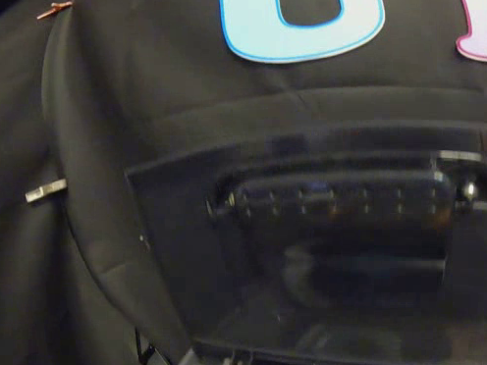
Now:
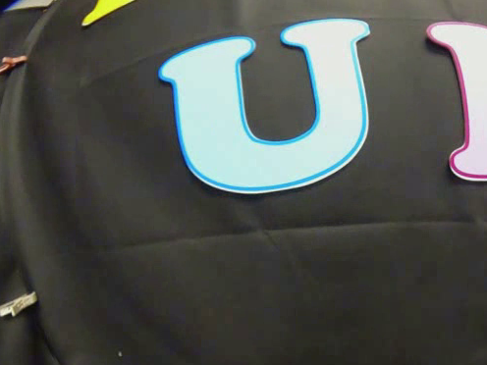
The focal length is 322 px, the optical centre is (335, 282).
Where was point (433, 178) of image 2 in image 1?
[443, 55]
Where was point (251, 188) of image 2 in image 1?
[284, 59]
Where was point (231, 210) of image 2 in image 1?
[264, 77]
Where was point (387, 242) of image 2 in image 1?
[404, 104]
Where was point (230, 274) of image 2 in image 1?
[259, 134]
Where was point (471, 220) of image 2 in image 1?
[480, 90]
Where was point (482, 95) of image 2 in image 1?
[481, 5]
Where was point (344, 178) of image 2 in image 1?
[364, 51]
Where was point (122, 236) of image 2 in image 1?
[160, 112]
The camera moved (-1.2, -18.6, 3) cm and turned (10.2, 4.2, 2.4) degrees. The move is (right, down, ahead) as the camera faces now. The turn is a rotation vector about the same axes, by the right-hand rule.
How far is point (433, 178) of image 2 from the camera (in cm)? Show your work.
Match in image 1: (443, 55)
Lens distortion: too large to triangulate
Depth by eye ~ 42.8 cm
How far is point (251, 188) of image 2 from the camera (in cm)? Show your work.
Match in image 1: (284, 59)
Lens distortion: too large to triangulate
Depth by eye ~ 44.8 cm
